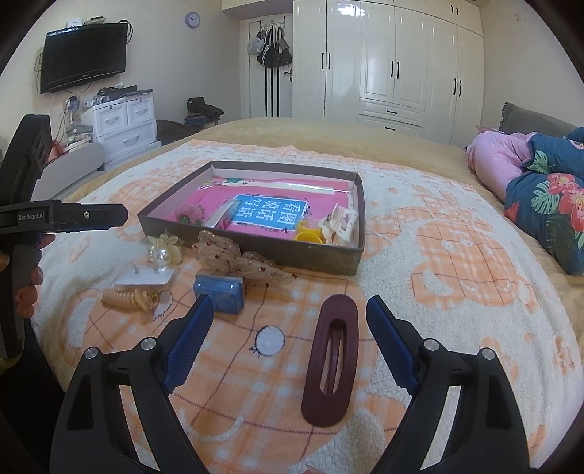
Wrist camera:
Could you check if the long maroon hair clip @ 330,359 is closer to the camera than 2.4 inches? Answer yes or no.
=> no
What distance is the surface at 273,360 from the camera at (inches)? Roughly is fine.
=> 6
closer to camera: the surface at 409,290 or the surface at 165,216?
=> surface at 409,290
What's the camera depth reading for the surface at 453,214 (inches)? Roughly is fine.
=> 14
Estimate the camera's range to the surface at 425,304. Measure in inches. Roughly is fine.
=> 7
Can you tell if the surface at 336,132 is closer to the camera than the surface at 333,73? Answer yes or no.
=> yes
